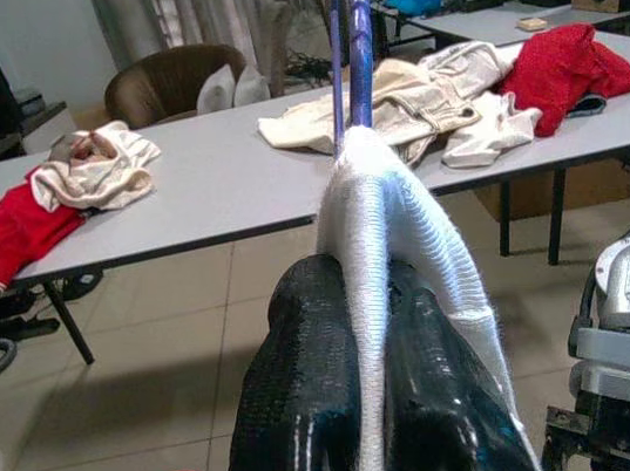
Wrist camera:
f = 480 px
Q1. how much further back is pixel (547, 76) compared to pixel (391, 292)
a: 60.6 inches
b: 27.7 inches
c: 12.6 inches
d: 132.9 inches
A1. b: 27.7 inches

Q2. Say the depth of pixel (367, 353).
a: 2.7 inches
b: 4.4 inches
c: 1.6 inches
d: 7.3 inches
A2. a: 2.7 inches

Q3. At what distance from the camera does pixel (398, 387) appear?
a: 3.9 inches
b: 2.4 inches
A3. b: 2.4 inches

